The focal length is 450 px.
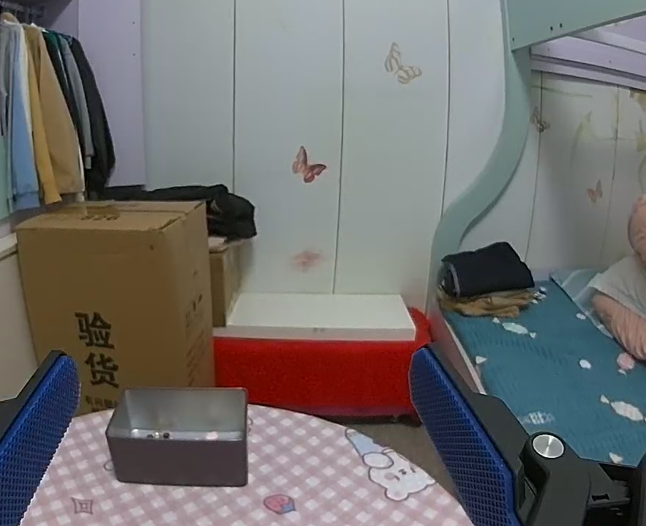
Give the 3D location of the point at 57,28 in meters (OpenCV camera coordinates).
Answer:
(-1.000, -0.916, 1.364)

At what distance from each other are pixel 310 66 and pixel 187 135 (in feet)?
1.76

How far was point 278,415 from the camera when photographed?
563mm

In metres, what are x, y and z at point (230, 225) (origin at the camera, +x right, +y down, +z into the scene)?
(-0.307, -0.126, 1.488)

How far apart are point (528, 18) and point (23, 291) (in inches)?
71.89

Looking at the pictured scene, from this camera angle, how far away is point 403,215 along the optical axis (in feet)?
5.67

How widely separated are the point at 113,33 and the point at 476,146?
1.45m

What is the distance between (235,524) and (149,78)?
1.61 meters

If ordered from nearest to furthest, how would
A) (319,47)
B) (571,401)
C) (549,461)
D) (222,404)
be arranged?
(549,461), (222,404), (571,401), (319,47)

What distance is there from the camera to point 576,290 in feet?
5.37

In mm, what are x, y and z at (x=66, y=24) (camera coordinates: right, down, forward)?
(-954, -926, 1362)

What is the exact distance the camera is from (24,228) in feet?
3.16

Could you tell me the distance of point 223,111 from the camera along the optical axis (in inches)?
62.81

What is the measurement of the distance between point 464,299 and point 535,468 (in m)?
1.53

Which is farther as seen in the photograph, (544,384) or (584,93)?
(584,93)

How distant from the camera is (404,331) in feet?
5.00

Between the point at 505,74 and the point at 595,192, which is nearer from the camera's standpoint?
the point at 505,74

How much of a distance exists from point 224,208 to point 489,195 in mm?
1004

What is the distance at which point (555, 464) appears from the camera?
0.244ft

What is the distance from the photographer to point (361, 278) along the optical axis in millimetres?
1806

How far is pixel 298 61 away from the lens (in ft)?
5.08

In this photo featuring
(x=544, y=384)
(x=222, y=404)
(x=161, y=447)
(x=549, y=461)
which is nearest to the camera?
(x=549, y=461)
